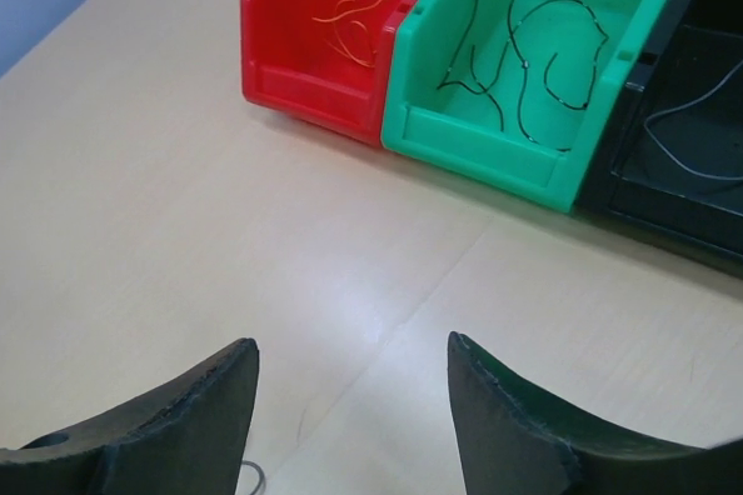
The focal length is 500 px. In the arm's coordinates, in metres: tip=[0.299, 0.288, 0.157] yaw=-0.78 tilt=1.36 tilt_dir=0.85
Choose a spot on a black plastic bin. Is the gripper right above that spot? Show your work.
Black plastic bin: pixel (709, 29)
Where the gripper would land: (421, 429)
Gap right in the image ≈ 0.194 m
Gap up in the image ≈ 0.222 m
Image right, in the arm's axes = (cos(yaw), sin(yaw)) = (cos(-0.78), sin(-0.78)) = (0.711, -0.703)
Image up, in the arm's axes = (-sin(yaw), cos(yaw)) = (0.703, 0.711)
Move = gap right × image right + gap up × image up = 0.194 × (0.711, -0.703) + 0.222 × (0.703, 0.711) = (0.294, 0.021) m
Target = tip + move = (0.299, 0.288) + (0.294, 0.021) = (0.593, 0.309) m
Length of the move = √(0.294² + 0.021²) = 0.295 m
Lined up (within 0.02 m)? 0.295 ≥ 0.02, so no
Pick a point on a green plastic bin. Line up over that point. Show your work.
Green plastic bin: pixel (482, 139)
Where the gripper would land: (421, 429)
Gap right in the image ≈ 0.050 m
Gap up in the image ≈ 0.143 m
Image right, in the arm's axes = (cos(yaw), sin(yaw)) = (cos(-0.78), sin(-0.78)) = (0.711, -0.703)
Image up, in the arm's axes = (-sin(yaw), cos(yaw)) = (0.703, 0.711)
Move = gap right × image right + gap up × image up = 0.050 × (0.711, -0.703) + 0.143 × (0.703, 0.711) = (0.136, 0.067) m
Target = tip + move = (0.299, 0.288) + (0.136, 0.067) = (0.435, 0.355) m
Length of the move = √(0.136² + 0.067²) = 0.152 m
Lined up already (within 0.02 m)? 0.152 ≥ 0.02, so no
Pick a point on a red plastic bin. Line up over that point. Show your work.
Red plastic bin: pixel (343, 89)
Where the gripper would land: (421, 429)
Gap right in the image ≈ -0.030 m
Gap up in the image ≈ 0.201 m
Image right, in the arm's axes = (cos(yaw), sin(yaw)) = (cos(-0.78), sin(-0.78)) = (0.711, -0.703)
Image up, in the arm's axes = (-sin(yaw), cos(yaw)) = (0.703, 0.711)
Move = gap right × image right + gap up × image up = -0.030 × (0.711, -0.703) + 0.201 × (0.703, 0.711) = (0.120, 0.164) m
Target = tip + move = (0.299, 0.288) + (0.120, 0.164) = (0.419, 0.452) m
Length of the move = √(0.120² + 0.164²) = 0.203 m
Lined up already (within 0.02 m)? 0.203 ≥ 0.02, so no
